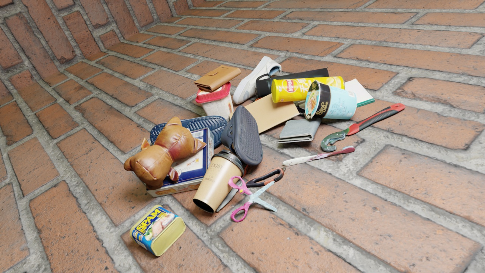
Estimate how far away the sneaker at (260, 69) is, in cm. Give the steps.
Opposite edges: (275, 61), (234, 102)
Real size parallel to the image plane ≈ 21.5 cm
Apparent size = √((275 − 234)² + (102 − 61)²) = 58 px
Focal length ≈ 350 px
Distance = focal length × real size / apparent size = 350 × 21.5 / 58 = 129.7 cm
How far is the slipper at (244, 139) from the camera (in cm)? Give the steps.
Opposite edges: (225, 126), (262, 160)
Real size parallel to the image plane ≈ 14.0 cm
Apparent size = √((262 − 225)² + (160 − 126)²) = 50 px
Distance = focal length × real size / apparent size = 350 × 14.0 / 50 = 98.0 cm
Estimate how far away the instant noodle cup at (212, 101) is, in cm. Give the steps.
Opposite edges: (227, 82), (227, 121)
Real size parallel to the image plane ≈ 13.3 cm
Apparent size = 121 − 82 = 39 px
Distance = focal length × real size / apparent size = 350 × 13.3 / 39 = 119.4 cm
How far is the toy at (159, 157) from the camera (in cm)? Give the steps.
Opposite edges: (188, 129), (143, 182)
Real size parallel to the image plane ≈ 18.6 cm
Apparent size = √((188 − 143)² + (182 − 129)²) = 70 px
Distance = focal length × real size / apparent size = 350 × 18.6 / 70 = 93.0 cm
